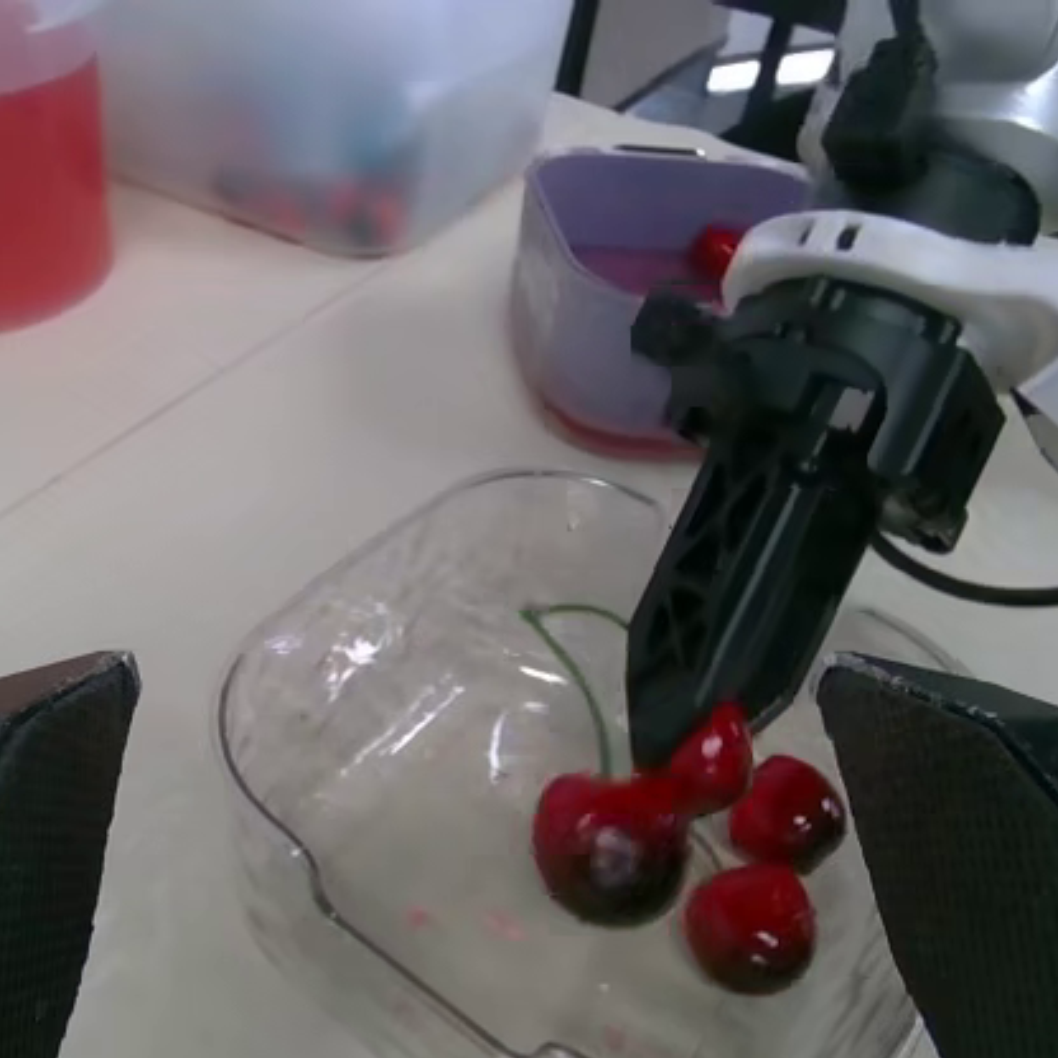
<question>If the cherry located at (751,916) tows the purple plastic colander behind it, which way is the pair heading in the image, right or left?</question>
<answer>right</answer>
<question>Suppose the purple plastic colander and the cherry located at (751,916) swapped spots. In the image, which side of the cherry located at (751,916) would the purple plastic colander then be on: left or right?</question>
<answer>right</answer>
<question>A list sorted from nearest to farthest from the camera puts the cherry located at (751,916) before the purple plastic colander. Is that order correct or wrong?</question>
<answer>correct</answer>
